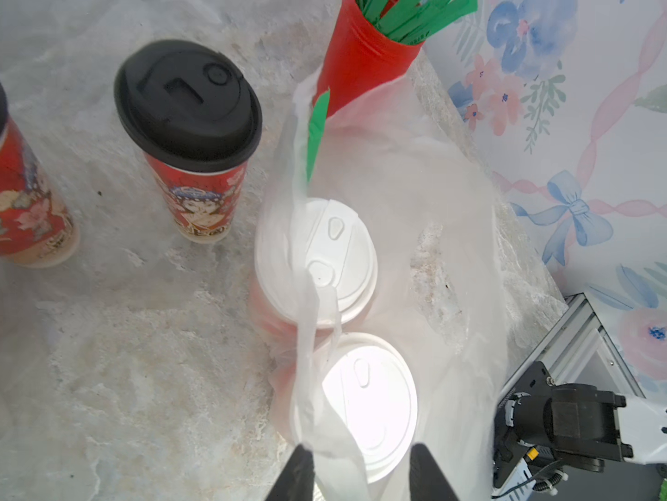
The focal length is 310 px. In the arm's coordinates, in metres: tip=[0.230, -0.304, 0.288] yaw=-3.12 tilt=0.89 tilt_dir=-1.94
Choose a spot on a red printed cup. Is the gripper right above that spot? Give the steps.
Red printed cup: at (1, 219)
Where the gripper would land: (258, 412)
Gap right in the image ≈ -0.188 m
Gap up in the image ≈ 0.120 m
Image right, in the arm's axes = (cos(yaw), sin(yaw)) = (cos(-3.12), sin(-3.12)) = (-1.000, -0.022)
Image up, in the arm's axes = (-sin(yaw), cos(yaw)) = (0.022, -1.000)
Move = gap right × image right + gap up × image up = -0.188 × (-1.000, -0.022) + 0.120 × (0.022, -1.000) = (0.191, -0.116) m
Target = tip + move = (0.230, -0.304) + (0.191, -0.116) = (0.421, -0.420) m
Length of the move = √(0.191² + (-0.116)²) = 0.223 m
Lined up (within 0.02 m)? 0.223 ≥ 0.02, so no
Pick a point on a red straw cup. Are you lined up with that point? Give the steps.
Red straw cup: at (365, 60)
Where the gripper would land: (258, 412)
Gap right in the image ≈ 0.069 m
Gap up in the image ≈ 0.370 m
Image right, in the arm's axes = (cos(yaw), sin(yaw)) = (cos(-3.12), sin(-3.12)) = (-1.000, -0.022)
Image up, in the arm's axes = (-sin(yaw), cos(yaw)) = (0.022, -1.000)
Move = gap right × image right + gap up × image up = 0.069 × (-1.000, -0.022) + 0.370 × (0.022, -1.000) = (-0.061, -0.372) m
Target = tip + move = (0.230, -0.304) + (-0.061, -0.372) = (0.169, -0.676) m
Length of the move = √((-0.061)² + (-0.372)²) = 0.377 m
Lined up (within 0.02 m)? 0.377 ≥ 0.02, so no
